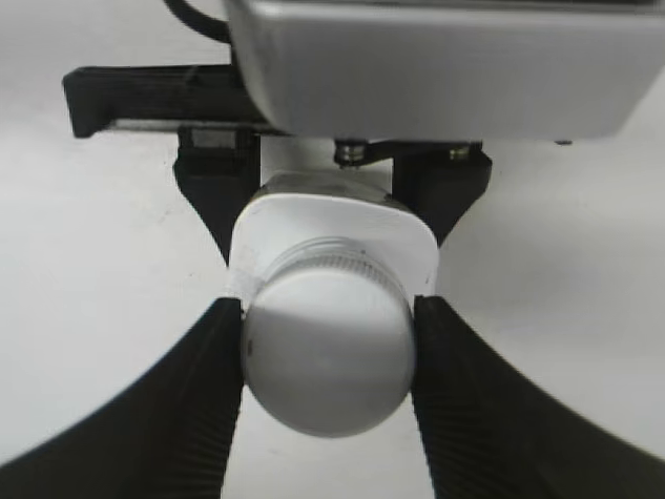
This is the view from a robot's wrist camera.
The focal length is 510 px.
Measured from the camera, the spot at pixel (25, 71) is 21.2 cm away.
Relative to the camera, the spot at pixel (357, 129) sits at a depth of 8.0 cm.
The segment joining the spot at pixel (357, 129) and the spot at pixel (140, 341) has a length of 19.4 cm.
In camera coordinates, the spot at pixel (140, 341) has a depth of 23.9 cm.
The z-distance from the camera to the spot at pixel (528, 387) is 8.3 cm.
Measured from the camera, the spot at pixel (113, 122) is 15.2 cm away.
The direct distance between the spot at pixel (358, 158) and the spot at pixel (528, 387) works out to 7.9 cm.
